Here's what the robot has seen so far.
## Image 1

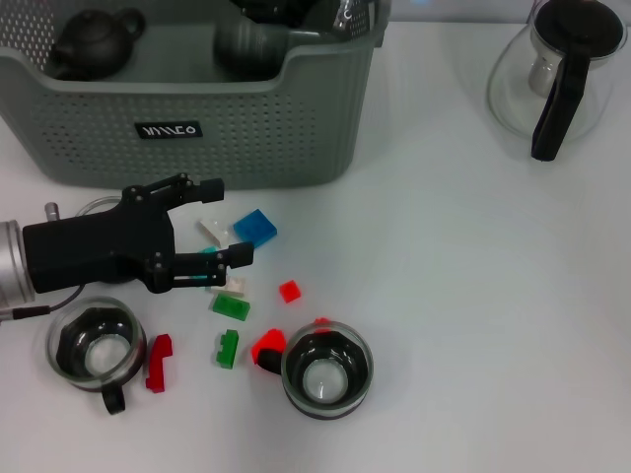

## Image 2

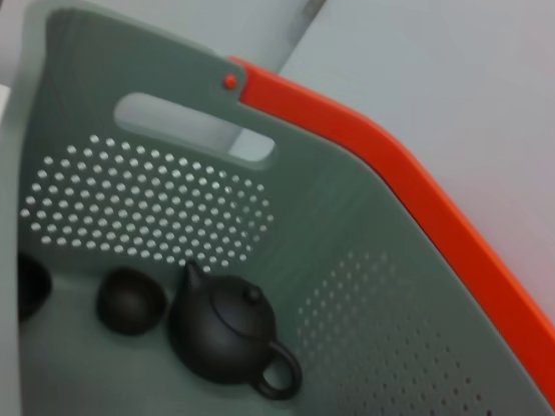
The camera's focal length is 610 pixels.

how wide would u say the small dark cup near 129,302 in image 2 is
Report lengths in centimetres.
4.7

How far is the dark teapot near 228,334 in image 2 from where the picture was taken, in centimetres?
40.6

